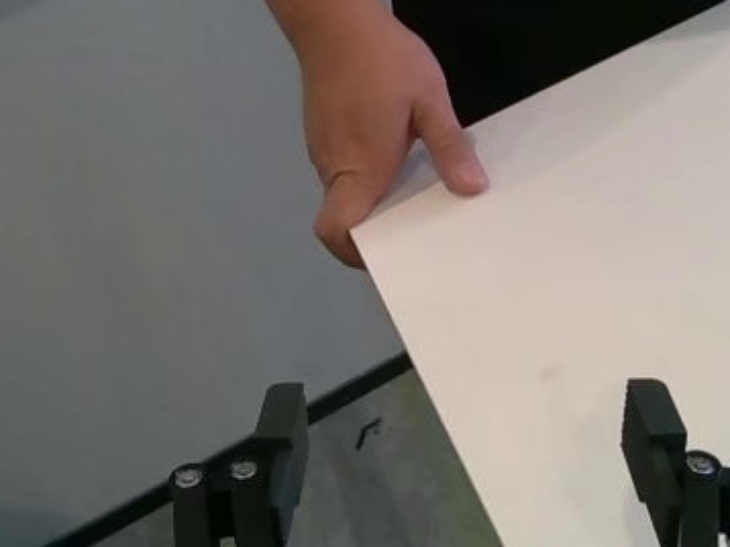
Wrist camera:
Can you see whether the point at (453, 154) or the point at (453, 494) is farther from the camera? Answer: the point at (453, 494)
Between the point at (531, 537) and the point at (580, 321), what's the distance? Answer: 0.090 m
From where this photo was taken, how far away is the point at (718, 33)? Answer: 0.444 m
